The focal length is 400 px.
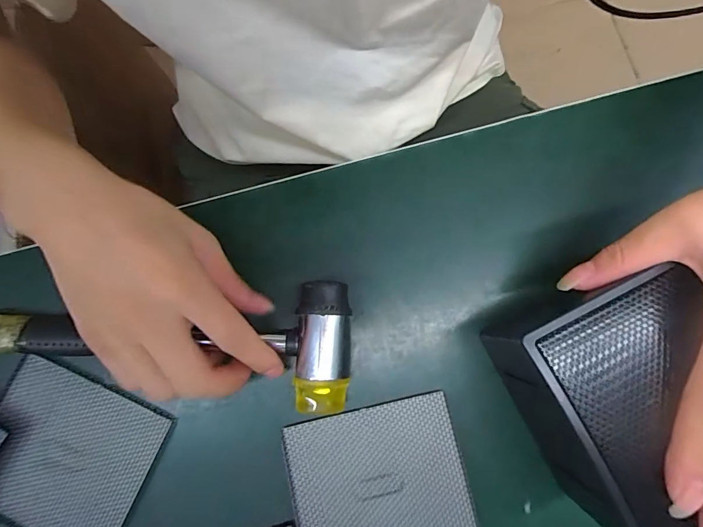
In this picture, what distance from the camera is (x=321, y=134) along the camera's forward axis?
0.417 meters

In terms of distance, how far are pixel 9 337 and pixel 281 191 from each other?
196 mm

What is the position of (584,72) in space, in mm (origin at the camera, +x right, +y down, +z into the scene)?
(671, -550, 1144)

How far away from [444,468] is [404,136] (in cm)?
33.9

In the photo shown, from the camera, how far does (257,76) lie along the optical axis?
355 millimetres

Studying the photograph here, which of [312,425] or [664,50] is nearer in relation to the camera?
[312,425]

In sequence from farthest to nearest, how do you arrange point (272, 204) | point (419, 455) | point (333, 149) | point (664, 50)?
point (664, 50) → point (333, 149) → point (272, 204) → point (419, 455)

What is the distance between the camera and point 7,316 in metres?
0.263

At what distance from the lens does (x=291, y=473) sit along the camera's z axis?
258 mm

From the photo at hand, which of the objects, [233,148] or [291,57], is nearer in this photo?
[291,57]

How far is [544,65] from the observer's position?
116.5 centimetres

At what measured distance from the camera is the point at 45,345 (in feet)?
0.840

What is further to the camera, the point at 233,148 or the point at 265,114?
the point at 233,148

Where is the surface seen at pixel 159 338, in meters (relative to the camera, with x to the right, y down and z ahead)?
(-0.099, 0.039, 0.208)

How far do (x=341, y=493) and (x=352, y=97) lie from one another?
13.93 inches

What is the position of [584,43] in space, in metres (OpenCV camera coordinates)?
(0.665, -0.626, 1.130)

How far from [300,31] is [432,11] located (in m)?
0.117

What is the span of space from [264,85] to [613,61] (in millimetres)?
1182

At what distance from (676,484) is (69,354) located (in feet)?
1.123

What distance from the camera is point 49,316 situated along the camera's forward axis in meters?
0.262

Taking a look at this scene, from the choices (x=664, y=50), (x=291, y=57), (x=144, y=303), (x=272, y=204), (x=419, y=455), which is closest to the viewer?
(x=144, y=303)

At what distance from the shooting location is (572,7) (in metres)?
1.114

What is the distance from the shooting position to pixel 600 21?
1100mm
